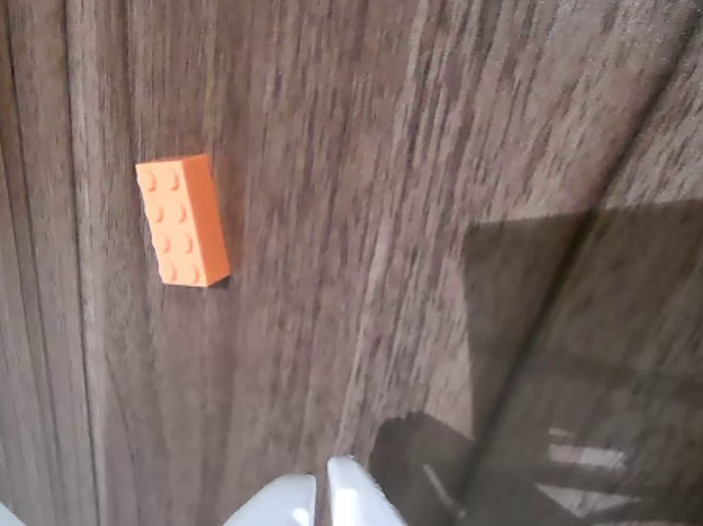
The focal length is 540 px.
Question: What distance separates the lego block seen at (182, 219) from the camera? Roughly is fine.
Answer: about 137mm

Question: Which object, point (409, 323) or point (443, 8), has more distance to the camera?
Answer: point (409, 323)

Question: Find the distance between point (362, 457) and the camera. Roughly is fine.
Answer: about 146mm

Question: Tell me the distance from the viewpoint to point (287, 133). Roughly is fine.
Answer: about 128mm

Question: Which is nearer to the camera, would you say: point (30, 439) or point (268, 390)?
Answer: point (268, 390)

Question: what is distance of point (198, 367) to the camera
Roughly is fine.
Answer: about 167mm

